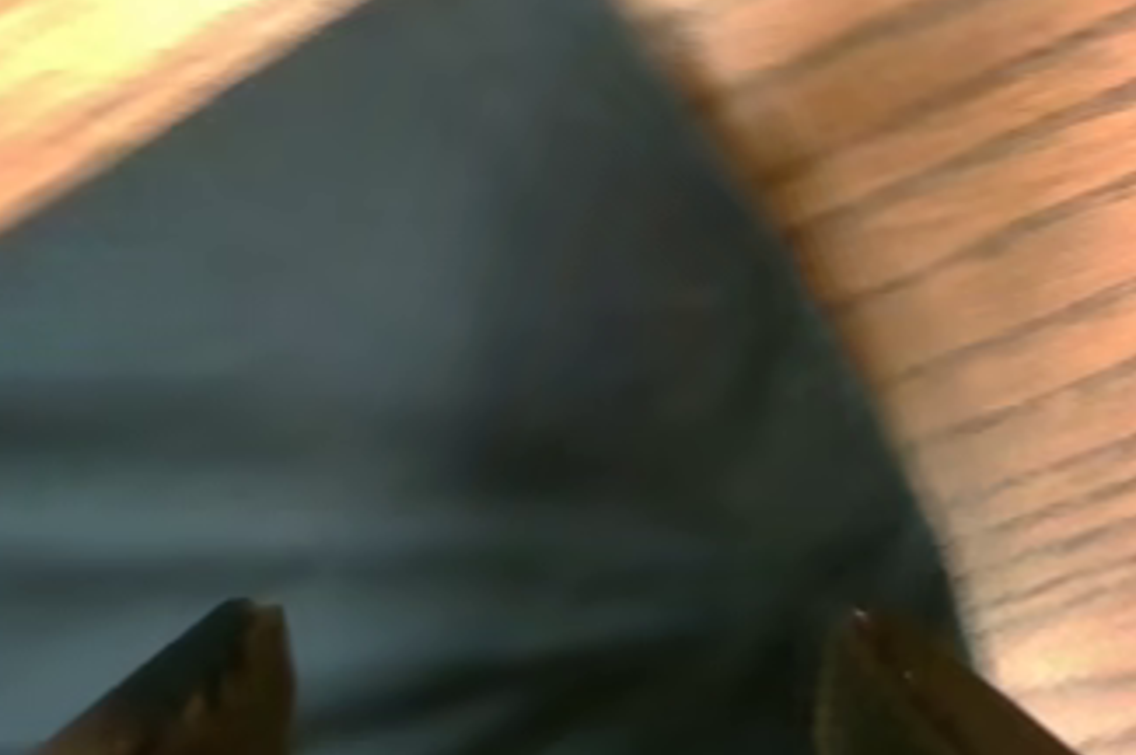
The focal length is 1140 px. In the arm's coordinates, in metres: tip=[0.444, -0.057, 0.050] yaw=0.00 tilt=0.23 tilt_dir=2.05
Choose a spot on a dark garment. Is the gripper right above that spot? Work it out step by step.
Dark garment: at (389, 372)
Going straight down, the gripper lands at: (600, 418)
Gap right in the picture ~ -0.028 m
Gap up in the picture ~ 0.005 m
Picture right, in the arm's axes = (cos(yaw), sin(yaw)) = (cos(0.00), sin(0.00)) = (1.000, 0.000)
Picture up, in the arm's axes = (-sin(yaw), cos(yaw)) = (0.000, 1.000)
Move = gap right * picture right + gap up * picture up = -0.028 * (1.000, 0.000) + 0.005 * (0.000, 1.000) = (-0.028, 0.005) m
Goal = tip + move = (0.444, -0.057) + (-0.028, 0.005) = (0.416, -0.052) m
Distance to move = sqrt((-0.028)**2 + 0.005**2) = 0.028 m
Lined up (within 0.02 m)? 0.028 >= 0.02, so no
